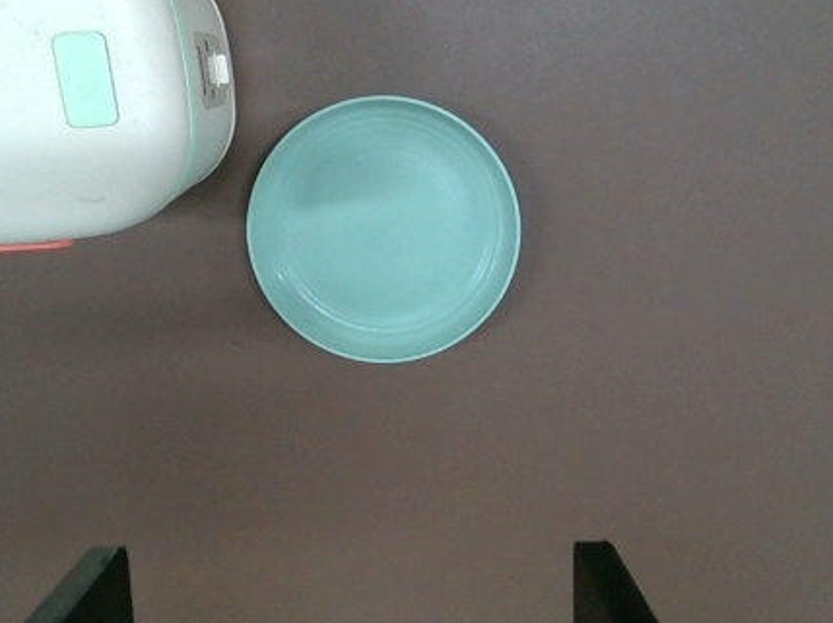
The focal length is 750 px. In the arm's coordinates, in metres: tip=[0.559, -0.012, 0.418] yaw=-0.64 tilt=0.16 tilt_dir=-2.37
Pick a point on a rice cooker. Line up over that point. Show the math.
Rice cooker: at (2, 74)
Going straight down, the gripper lands at: (408, 192)
Error right in the picture ≈ -0.187 m
Error up in the picture ≈ 0.092 m
Picture right, in the arm's axes = (cos(yaw), sin(yaw)) = (cos(-0.64), sin(-0.64)) = (0.802, -0.597)
Picture up, in the arm's axes = (-sin(yaw), cos(yaw)) = (0.597, 0.802)
Move = error right × picture right + error up × picture up = -0.187 × (0.802, -0.597) + 0.092 × (0.597, 0.802) = (-0.095, 0.185) m
Goal = tip + move = (0.559, -0.012) + (-0.095, 0.185) = (0.464, 0.173) m
Length of the move = √((-0.095)² + 0.185²) = 0.208 m
Lined up before the move (within 0.02 m)? 0.208 ≥ 0.02, so no
